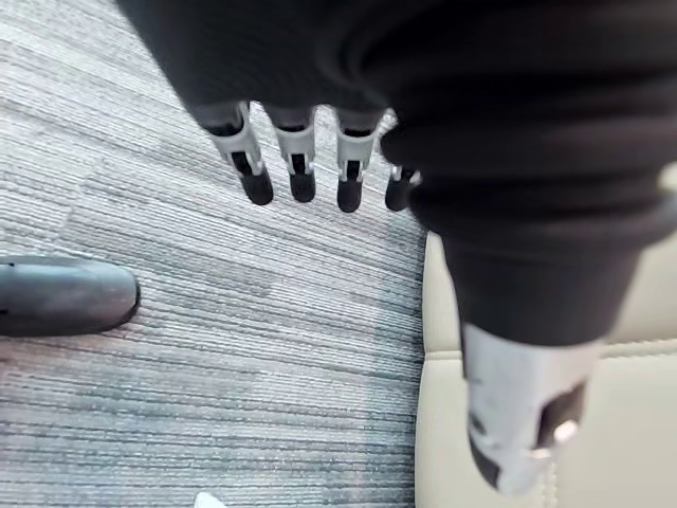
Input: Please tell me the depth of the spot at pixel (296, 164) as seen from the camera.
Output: approximately 16.2 cm
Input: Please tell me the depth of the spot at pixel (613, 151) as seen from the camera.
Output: approximately 4.1 cm
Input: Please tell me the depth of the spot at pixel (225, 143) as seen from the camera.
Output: approximately 12.3 cm
